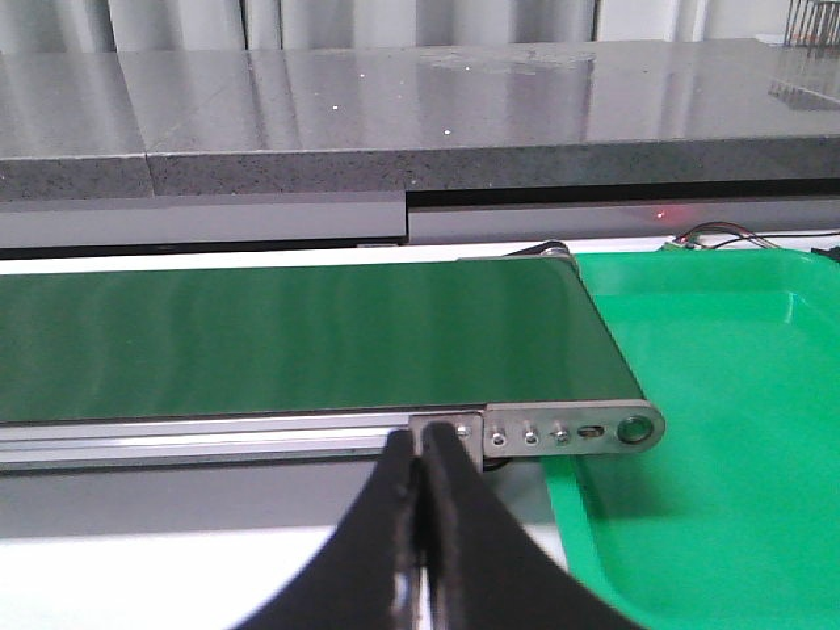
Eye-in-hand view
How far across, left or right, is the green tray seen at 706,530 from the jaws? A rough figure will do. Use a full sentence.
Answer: Laterally, the green tray seen at 706,530 lies away from the gripper tips by 0.13 m to the right.
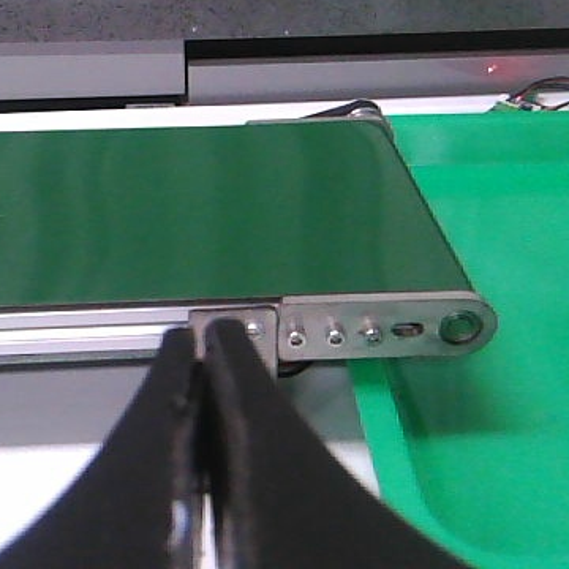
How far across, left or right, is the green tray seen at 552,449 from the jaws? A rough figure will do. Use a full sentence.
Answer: Laterally, the green tray seen at 552,449 lies away from the gripper tips by 0.14 m to the right.
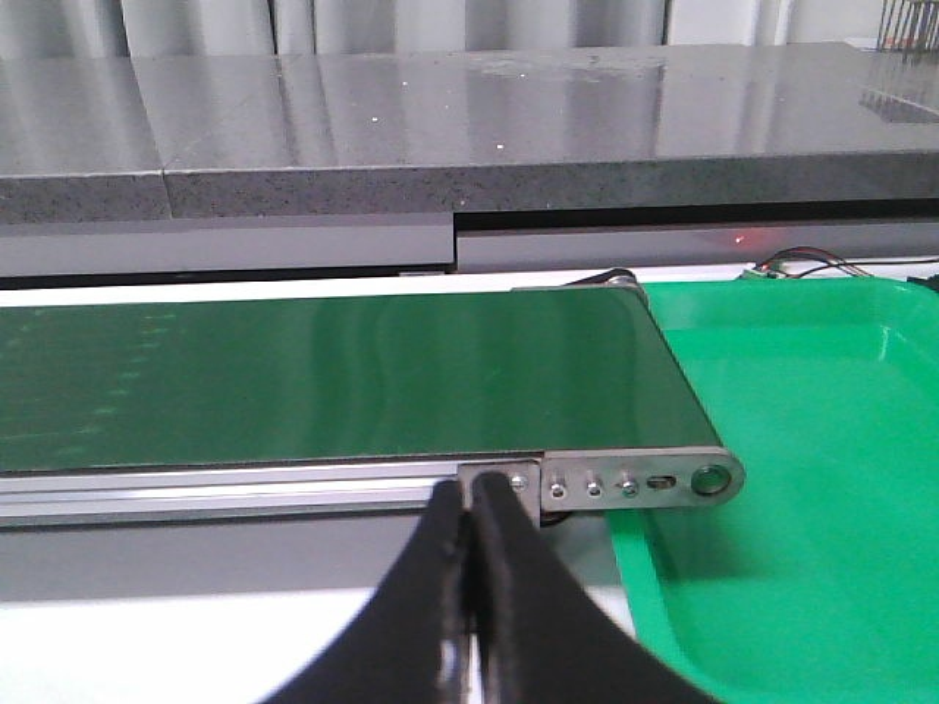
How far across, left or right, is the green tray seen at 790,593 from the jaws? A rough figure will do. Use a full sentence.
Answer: Laterally, the green tray seen at 790,593 lies away from the gripper tips by 0.13 m to the right.
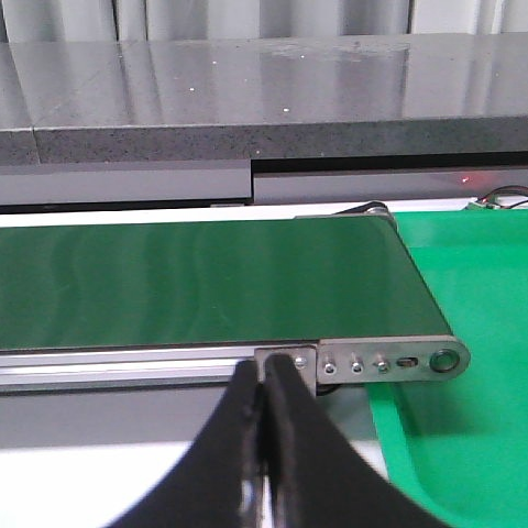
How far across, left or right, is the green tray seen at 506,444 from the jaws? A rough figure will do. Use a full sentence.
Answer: Laterally, the green tray seen at 506,444 lies away from the gripper tips by 0.14 m to the right.
